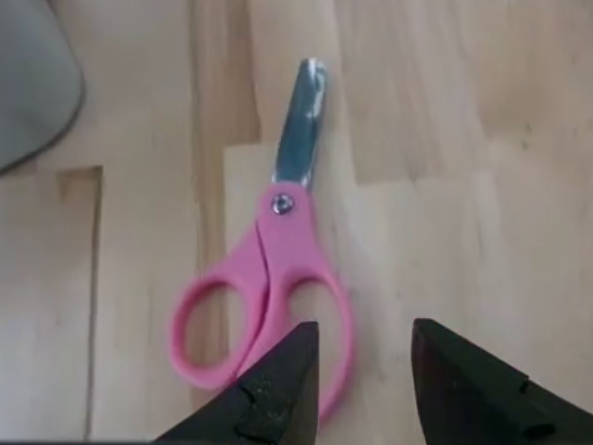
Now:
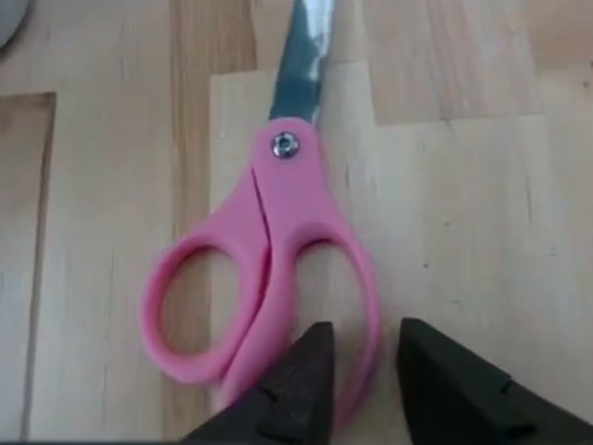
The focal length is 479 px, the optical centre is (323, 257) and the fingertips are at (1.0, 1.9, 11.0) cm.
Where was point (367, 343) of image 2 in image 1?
[342, 360]
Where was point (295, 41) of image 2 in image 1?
[290, 121]
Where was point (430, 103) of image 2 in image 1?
[399, 166]
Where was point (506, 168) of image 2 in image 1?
[460, 214]
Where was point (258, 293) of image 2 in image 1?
[258, 321]
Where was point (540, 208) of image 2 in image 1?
[485, 245]
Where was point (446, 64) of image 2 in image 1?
[413, 135]
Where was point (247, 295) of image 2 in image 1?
[250, 322]
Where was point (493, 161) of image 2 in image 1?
[449, 209]
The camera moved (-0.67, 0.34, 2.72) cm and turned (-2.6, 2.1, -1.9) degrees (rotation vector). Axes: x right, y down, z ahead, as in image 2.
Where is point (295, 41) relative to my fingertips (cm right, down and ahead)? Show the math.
Same point in image 1: (290, 121)
Lens distortion: small
Without the rotation = (290, 121) rotated by (2.6, -2.1, 1.9) degrees = (277, 95)
Shift in y = 95 - 41 = 54 px
Pixels from centre = 95 - 257 = -162 px
Depth = (focal length * move down - pixels from centre * move ahead) / shift = (479 * 0.34 - (-162) * 2.72) / 54 = (162.86 - (-440.64)) / 54 = 603.5 / 54 = 11.2 cm
Right of the camera = (x - centre x) * depth / focal length = (295 - 323) * 11.2 / 479 = -0.7 cm
Down from the camera = (y - centre y) * depth / focal length = (41 - 257) * 11.2 / 479 = -5.1 cm
From the fingertips = (right, down, depth) - fingertips = (-0.7, -5.1, 11.2) - (1.0, 1.9, 11.0) = (-1.7, -7.0, 0.2) cm
Between the fingers? no
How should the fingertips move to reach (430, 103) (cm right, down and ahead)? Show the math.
Same point in image 1: (399, 166)
Lens distortion: small
Without the rotation = (399, 166) rotated by (2.6, -2.1, 1.9) degrees = (385, 146)
Shift in x = 385 - 430 = -45 px
Pixels from centre = 385 - 323 = 62 px
Depth = (focal length * move right - pixels from centre * move ahead) / shift = (479 * (-0.67) - 62 * 2.72) / (-45) = (-320.93 - 168.64) / (-45) = -489.57 / (-45) = 10.9 cm
Right of the camera = (x - centre x) * depth / focal length = (430 - 323) * 10.9 / 479 = 2.4 cm
Down from the camera = (y - centre y) * depth / focal length = (103 - 257) * 10.9 / 479 = -3.5 cm
From the fingertips = (right, down, depth) - fingertips = (2.4, -3.5, 10.9) - (1.0, 1.9, 11.0) = (1.4, -5.4, -0.1) cm
Between the fingers? no
